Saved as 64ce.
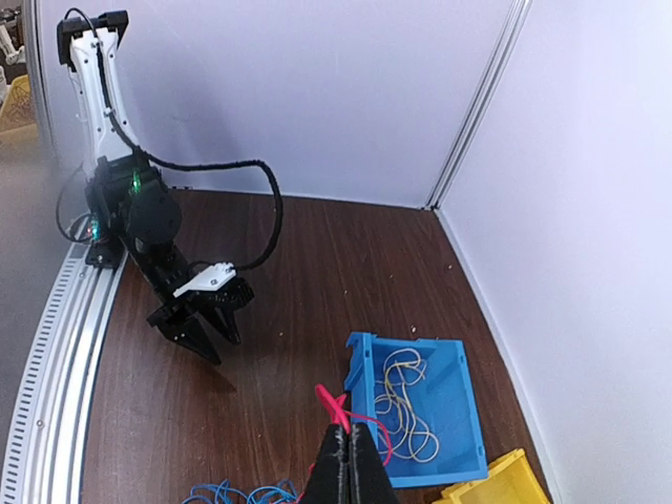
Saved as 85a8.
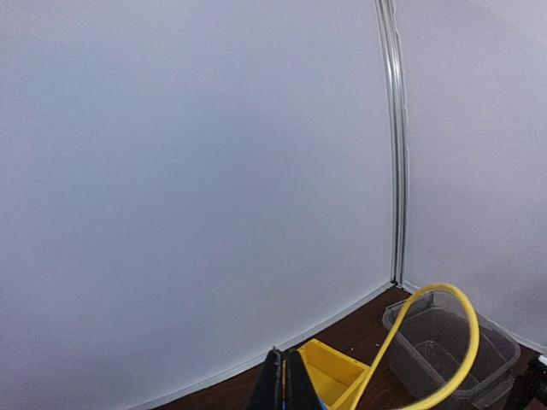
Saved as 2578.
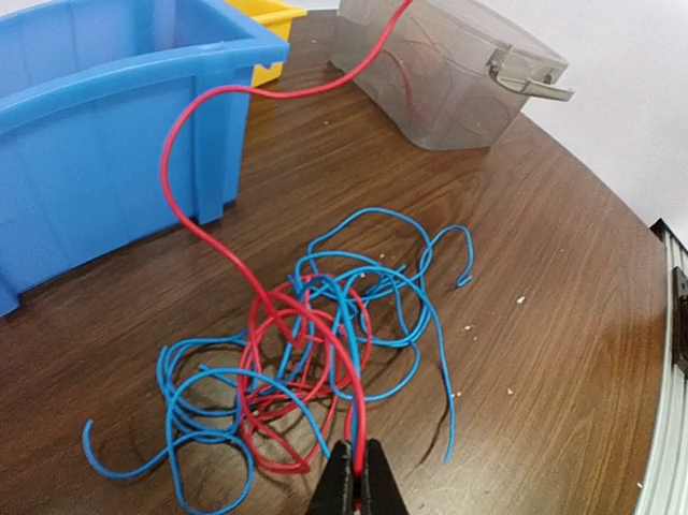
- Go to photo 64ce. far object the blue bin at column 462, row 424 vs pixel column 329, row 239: Pixel column 329, row 239.
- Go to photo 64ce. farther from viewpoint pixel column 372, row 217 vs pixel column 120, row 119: Pixel column 372, row 217.
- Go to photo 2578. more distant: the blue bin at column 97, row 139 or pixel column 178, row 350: Pixel column 178, row 350.
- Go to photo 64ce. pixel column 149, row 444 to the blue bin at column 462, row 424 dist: 16.5 in.
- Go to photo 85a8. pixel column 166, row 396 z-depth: 19.7 in.
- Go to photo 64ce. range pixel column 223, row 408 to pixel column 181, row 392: 2.6 in.
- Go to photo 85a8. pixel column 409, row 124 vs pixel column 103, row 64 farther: Pixel column 409, row 124.
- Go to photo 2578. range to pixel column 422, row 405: 7.2 in.
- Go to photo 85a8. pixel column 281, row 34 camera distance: 19.1 in.
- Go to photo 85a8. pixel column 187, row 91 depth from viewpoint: 16.7 in.
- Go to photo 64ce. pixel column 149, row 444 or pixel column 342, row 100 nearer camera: Pixel column 149, row 444.
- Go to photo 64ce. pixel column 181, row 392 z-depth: 17.5 in.
